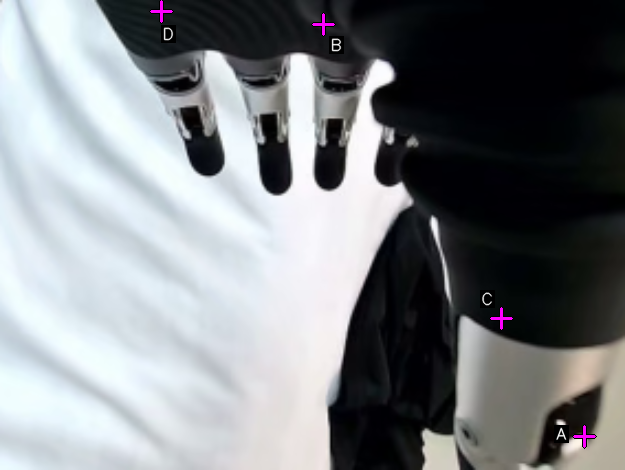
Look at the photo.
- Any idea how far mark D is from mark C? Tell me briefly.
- They're about 85 mm apart.
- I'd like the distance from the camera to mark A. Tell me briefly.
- Mark A sits about 86 mm away.
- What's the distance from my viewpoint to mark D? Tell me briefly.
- I'd say 78 mm.
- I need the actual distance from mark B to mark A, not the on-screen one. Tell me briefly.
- About 99 mm.
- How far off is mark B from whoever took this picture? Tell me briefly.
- Roughly 77 mm from the viewpoint.
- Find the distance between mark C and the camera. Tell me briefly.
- Its depth is about 77 mm.
